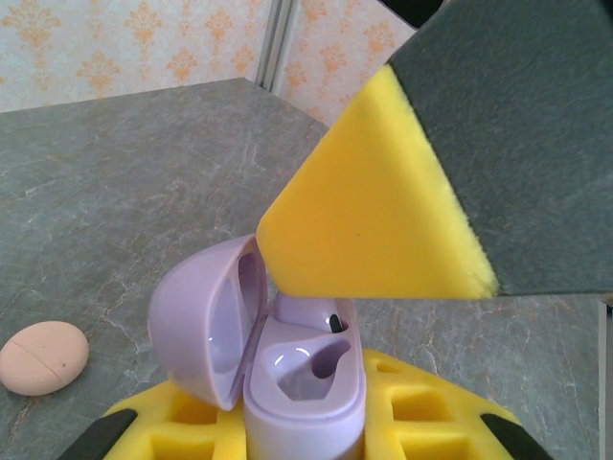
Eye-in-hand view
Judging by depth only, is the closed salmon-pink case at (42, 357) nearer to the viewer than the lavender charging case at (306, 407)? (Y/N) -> N
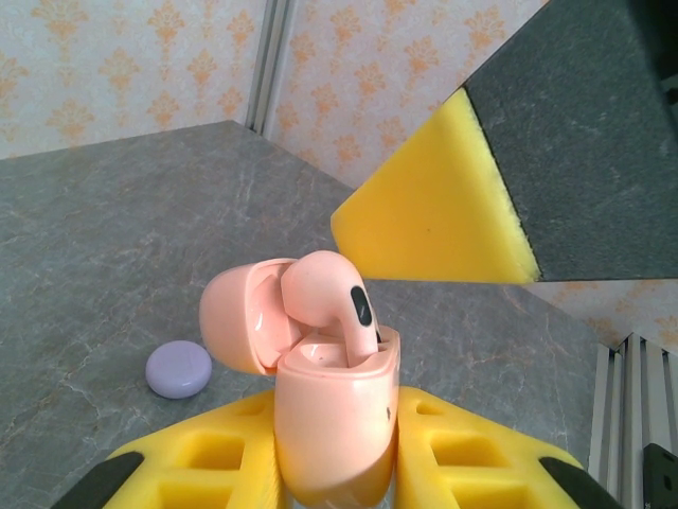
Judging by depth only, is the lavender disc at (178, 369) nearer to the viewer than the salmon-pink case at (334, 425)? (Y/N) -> N
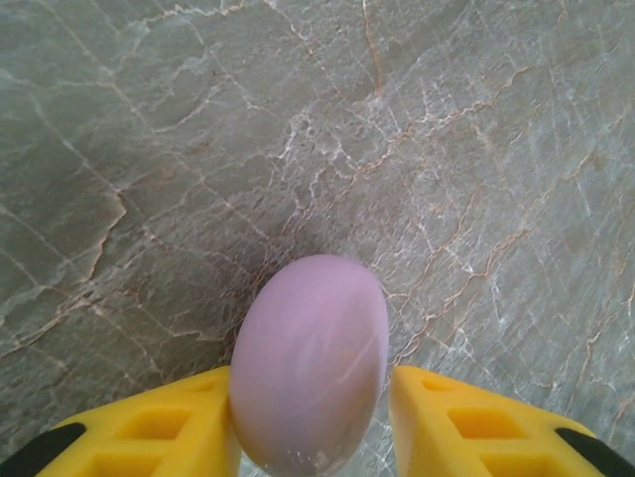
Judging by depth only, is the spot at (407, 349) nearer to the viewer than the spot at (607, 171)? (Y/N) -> Y
